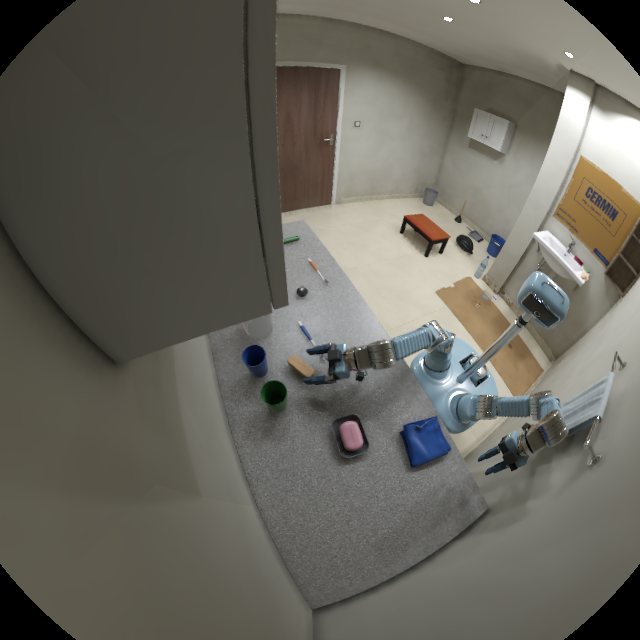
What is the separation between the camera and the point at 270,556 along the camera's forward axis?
37.1 centimetres

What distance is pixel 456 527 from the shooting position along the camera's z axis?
45.3 centimetres

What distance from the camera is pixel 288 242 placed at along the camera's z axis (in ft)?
3.819

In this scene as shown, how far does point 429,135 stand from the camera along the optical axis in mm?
2772

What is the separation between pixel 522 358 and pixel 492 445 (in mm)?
1275

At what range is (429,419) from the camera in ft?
2.165

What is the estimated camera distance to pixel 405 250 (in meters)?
2.697

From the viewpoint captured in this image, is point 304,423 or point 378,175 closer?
point 304,423

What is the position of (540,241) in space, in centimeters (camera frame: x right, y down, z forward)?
(182.8, -65.1, 134.3)

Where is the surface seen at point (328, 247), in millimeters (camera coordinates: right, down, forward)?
(96, -815, 2643)

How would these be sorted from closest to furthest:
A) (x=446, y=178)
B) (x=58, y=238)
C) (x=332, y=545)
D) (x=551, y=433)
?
(x=58, y=238), (x=551, y=433), (x=332, y=545), (x=446, y=178)

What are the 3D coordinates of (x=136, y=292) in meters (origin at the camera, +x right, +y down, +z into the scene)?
(-0.156, -0.023, 0.165)

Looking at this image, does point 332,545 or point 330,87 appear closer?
point 332,545

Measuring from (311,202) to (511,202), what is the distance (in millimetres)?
2947

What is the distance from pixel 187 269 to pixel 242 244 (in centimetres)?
5.0

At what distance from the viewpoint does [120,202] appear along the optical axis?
108 mm

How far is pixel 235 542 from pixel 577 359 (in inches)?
87.63

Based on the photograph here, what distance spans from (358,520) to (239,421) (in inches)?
17.82

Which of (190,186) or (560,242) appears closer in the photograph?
(190,186)

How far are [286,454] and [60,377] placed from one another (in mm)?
612

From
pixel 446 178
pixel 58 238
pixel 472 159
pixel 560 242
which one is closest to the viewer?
pixel 58 238

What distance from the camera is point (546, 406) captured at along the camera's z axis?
46.2cm

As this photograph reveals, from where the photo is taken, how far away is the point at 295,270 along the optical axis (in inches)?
41.56
